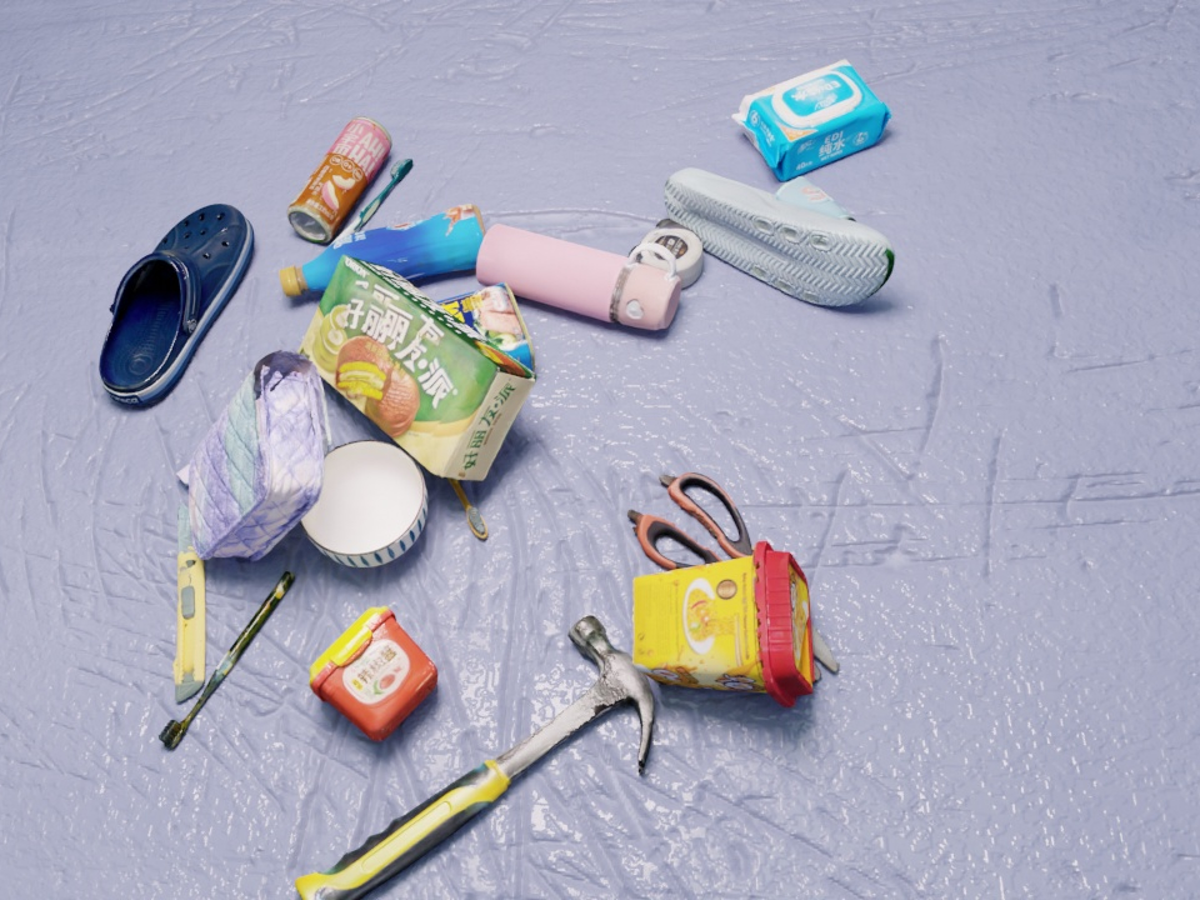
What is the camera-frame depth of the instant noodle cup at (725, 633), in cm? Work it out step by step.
Opposite edges: (633, 624), (812, 624)
Actual size parallel to the image plane ≈ 14.1 cm
Size in the image = 812 - 633 = 179 px
Focal length ≈ 1150 px
Depth = focal length · actual size / size in the image = 1150 · 14.1 / 179 = 90.6 cm
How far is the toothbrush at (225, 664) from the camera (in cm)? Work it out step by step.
Opposite edges: (290, 572), (164, 747)
Actual size parallel to the image plane ≈ 19.1 cm
Size in the image = √((290 - 164)² + (747 - 572)²) = 216 px
Depth = focal length · actual size / size in the image = 1150 · 19.1 / 216 = 101.7 cm
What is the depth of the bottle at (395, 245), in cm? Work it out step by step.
Opposite edges: (281, 285), (484, 233)
Actual size parallel to the image plane ≈ 21.9 cm
Size in the image = √((484 - 281)² + (285 - 233)²) = 210 px
Depth = focal length · actual size / size in the image = 1150 · 21.9 / 210 = 119.9 cm
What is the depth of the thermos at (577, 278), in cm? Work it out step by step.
Opposite edges: (477, 253), (678, 306)
Actual size parallel to the image plane ≈ 20.5 cm
Size in the image = √((678 - 477)² + (306 - 253)²) = 208 px
Depth = focal length · actual size / size in the image = 1150 · 20.5 / 208 = 113.3 cm
